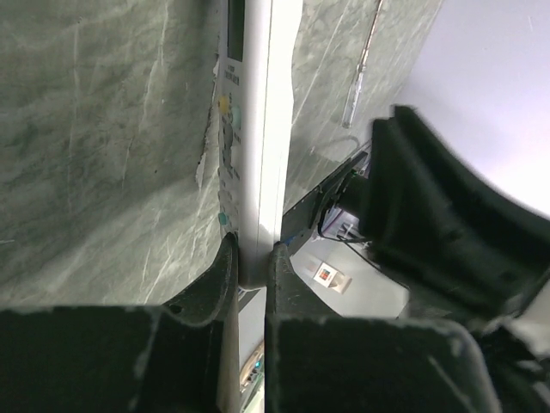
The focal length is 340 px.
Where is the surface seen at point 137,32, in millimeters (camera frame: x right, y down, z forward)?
(-45, -58, 110)

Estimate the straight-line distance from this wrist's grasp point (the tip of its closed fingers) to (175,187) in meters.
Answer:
0.057

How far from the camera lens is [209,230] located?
9.06 inches

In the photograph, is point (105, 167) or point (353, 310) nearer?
point (105, 167)

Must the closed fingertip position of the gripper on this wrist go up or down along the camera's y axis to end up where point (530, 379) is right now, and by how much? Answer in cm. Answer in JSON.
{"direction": "down", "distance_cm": 8.8}

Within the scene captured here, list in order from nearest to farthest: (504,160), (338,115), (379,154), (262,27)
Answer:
(262,27) < (379,154) < (338,115) < (504,160)

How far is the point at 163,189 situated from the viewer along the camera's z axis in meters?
0.164

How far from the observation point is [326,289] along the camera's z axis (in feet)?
3.575

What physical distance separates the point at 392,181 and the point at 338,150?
239mm

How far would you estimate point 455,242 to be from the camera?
0.186m

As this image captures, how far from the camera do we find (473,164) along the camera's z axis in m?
0.693

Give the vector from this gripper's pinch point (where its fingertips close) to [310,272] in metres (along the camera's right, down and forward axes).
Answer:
(0.097, 0.140, 0.684)

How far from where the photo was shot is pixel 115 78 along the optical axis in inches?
4.38

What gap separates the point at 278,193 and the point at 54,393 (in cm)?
9.9

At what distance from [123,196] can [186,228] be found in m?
0.063

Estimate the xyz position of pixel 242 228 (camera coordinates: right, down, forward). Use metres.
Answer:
(-0.012, 0.007, 0.127)

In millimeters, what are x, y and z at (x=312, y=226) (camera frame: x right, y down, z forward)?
(57, 27, 501)

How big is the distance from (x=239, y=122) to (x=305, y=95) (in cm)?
15.7

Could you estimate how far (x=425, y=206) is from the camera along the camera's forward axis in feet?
0.639

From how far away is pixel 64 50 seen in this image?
9.3 cm

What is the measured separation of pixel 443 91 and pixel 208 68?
2.147 ft

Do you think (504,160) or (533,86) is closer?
(533,86)

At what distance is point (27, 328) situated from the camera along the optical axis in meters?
0.033

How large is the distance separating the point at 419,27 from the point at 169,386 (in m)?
0.592

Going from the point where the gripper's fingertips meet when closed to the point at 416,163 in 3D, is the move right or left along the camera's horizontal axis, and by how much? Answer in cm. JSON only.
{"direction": "right", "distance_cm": 8.9}

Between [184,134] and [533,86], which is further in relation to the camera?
[533,86]

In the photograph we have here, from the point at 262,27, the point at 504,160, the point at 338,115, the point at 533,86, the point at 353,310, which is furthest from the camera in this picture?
the point at 353,310
